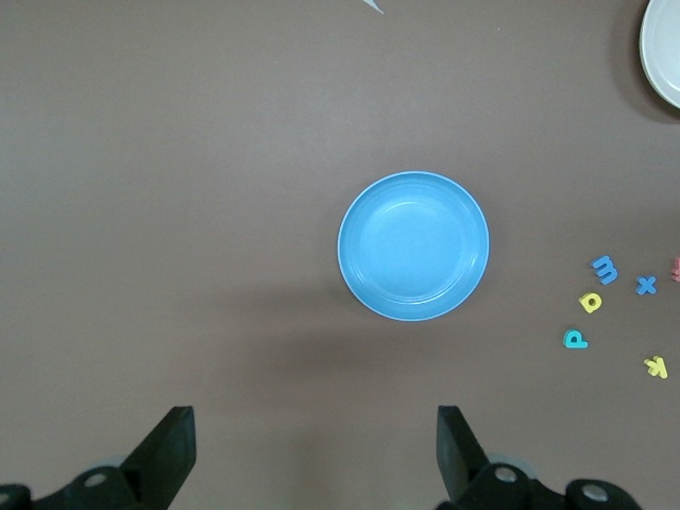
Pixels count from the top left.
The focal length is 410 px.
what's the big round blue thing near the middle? it's a plate.
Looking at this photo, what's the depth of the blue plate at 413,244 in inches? About 21.8 inches
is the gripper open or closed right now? the gripper is open.
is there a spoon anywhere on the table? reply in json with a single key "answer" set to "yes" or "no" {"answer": "no"}
